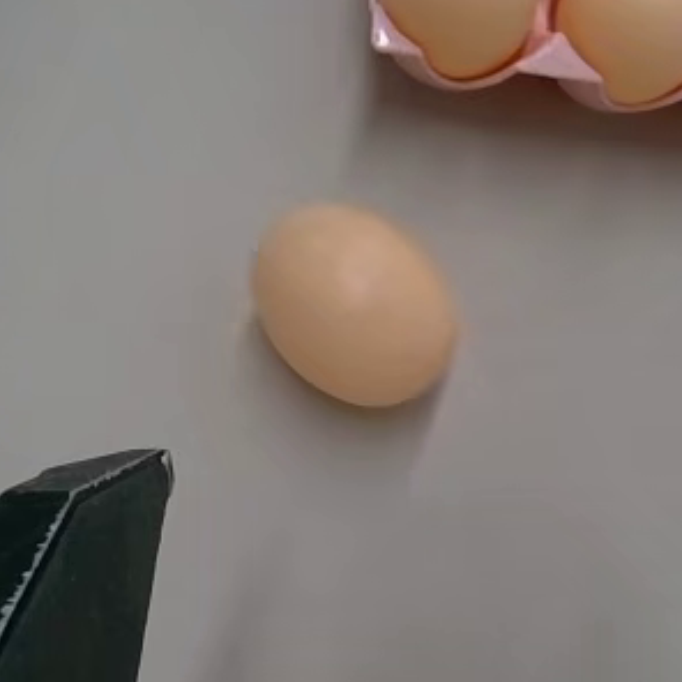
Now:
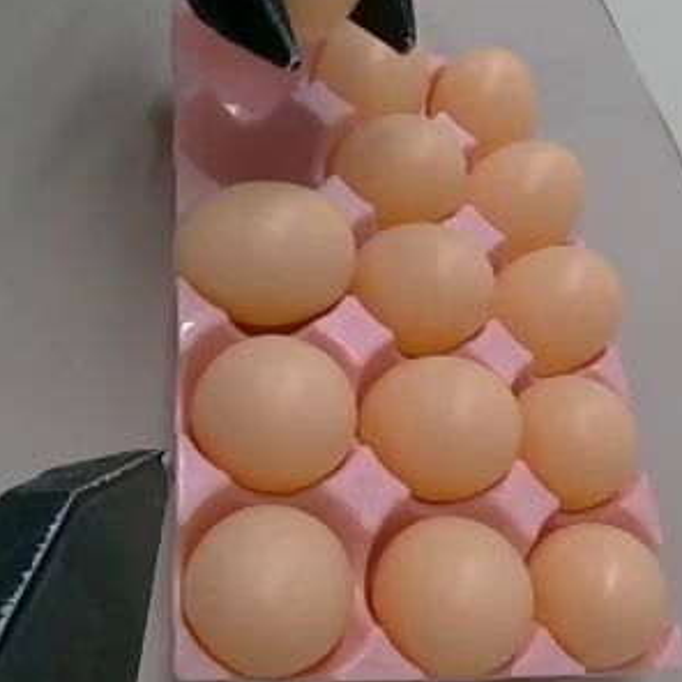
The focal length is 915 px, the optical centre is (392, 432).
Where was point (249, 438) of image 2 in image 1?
out of view
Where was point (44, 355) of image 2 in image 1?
out of view
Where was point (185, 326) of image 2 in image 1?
out of view
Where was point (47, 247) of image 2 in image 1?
out of view
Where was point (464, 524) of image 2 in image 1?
out of view
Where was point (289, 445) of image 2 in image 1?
out of view
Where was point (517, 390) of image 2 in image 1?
out of view
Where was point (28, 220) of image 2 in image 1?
out of view
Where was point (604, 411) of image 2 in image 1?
out of view
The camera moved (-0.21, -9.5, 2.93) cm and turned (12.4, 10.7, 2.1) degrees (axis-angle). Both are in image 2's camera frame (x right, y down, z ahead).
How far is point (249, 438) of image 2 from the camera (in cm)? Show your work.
Match in image 1: out of view, so can't triangulate
Depth by eye ≈ 21.6 cm
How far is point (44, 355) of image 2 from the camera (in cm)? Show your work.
Match in image 1: out of view, so can't triangulate
Depth by eye ≈ 25.1 cm
